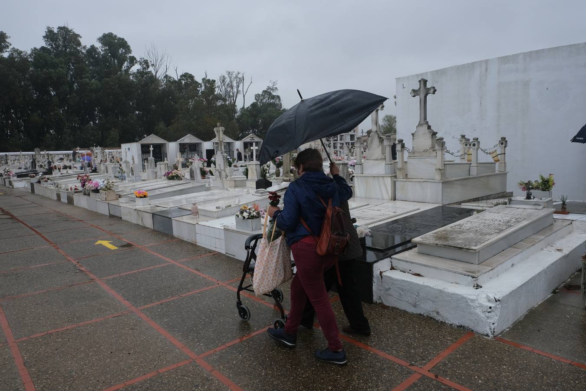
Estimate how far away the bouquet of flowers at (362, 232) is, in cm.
470.7
